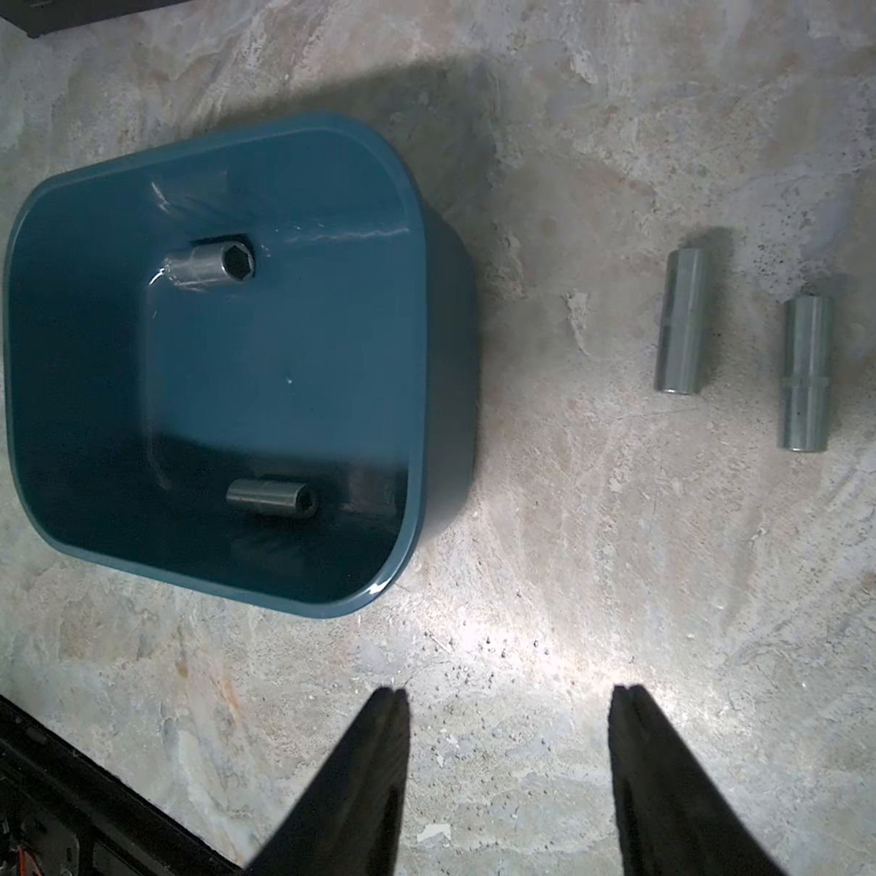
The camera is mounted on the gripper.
Please determine whether the table socket exceeds 0.088 metres in straight-line distance from the gripper's fingertips. Format: JSON -> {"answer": true}
gripper goes 0.21 metres forward, fingertips past the twin? Format: JSON -> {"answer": true}
Which side of the gripper jaws is the twin on in the image, right or left? Format: JSON -> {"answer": "right"}
